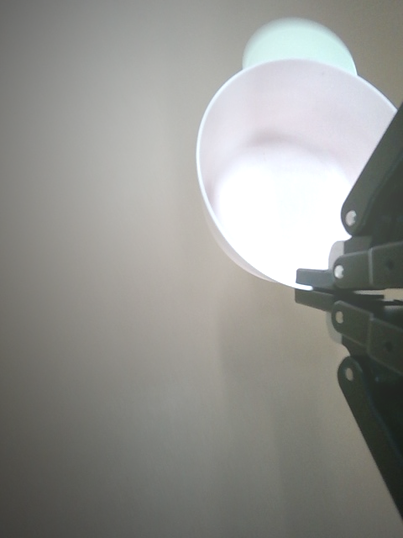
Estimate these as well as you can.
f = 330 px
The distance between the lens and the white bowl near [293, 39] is 13.2 inches.
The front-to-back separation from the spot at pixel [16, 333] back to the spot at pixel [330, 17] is 2.9 inches.
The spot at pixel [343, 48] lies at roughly 13.2 inches from the camera.
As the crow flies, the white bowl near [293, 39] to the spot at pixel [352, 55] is 3.7 inches.
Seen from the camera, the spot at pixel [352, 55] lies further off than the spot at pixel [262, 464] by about 2.6 inches.
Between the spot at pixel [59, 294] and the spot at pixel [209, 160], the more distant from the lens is the spot at pixel [59, 294].
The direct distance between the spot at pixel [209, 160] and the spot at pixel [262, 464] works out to 11.4 inches.
